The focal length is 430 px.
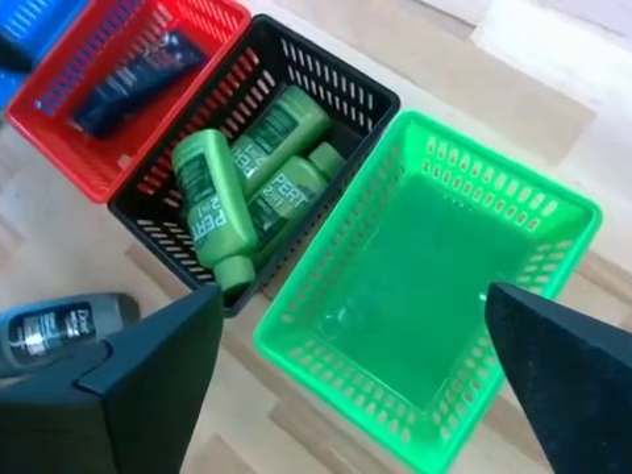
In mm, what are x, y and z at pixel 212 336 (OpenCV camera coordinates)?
(-24, 23, 99)

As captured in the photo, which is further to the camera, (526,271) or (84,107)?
(84,107)

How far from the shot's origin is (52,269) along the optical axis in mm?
327

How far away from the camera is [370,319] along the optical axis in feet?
0.87

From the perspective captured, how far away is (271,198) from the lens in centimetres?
26.6

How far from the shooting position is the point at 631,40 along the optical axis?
0.861 feet

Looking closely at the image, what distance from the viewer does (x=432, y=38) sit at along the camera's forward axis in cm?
29.3

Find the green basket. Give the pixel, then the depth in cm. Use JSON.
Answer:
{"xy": [524, 198], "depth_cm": 22.5}

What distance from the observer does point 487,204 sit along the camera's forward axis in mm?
255

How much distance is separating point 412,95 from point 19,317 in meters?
0.30

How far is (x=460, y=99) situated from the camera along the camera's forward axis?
0.28 m

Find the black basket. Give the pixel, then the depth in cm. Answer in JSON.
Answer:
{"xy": [340, 79], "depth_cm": 25.5}

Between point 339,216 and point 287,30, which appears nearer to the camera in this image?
point 339,216

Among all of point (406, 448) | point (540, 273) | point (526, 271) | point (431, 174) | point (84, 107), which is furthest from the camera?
point (84, 107)

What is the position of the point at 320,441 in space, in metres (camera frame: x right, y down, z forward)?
(0.003, 0.125, 0.261)

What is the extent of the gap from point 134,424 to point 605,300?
0.855 ft

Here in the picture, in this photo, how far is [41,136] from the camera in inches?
11.32

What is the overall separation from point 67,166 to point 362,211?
0.611 ft

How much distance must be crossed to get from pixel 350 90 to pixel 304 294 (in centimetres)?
12.4
